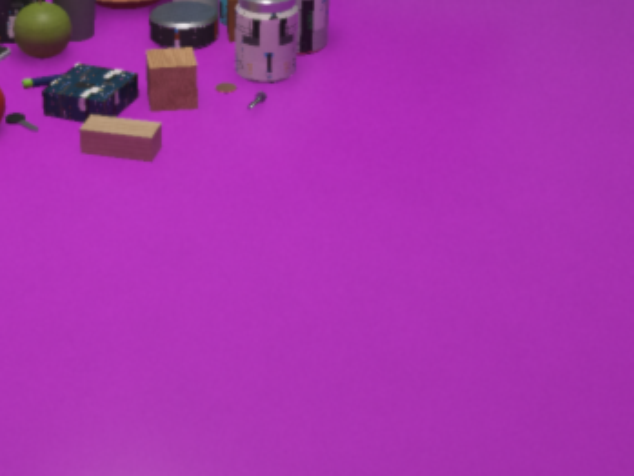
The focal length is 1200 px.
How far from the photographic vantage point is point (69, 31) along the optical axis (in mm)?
1378

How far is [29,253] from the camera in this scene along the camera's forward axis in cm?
102.4

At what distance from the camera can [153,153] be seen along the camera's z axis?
3.864 feet

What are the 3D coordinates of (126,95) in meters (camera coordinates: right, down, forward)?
(-0.204, -0.154, 1.273)

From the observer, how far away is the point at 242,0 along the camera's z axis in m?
1.308

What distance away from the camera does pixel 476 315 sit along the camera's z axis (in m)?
0.981

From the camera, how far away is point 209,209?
1102 mm

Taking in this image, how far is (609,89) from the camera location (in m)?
1.362

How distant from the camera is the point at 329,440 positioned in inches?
33.15

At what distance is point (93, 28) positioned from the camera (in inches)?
57.06
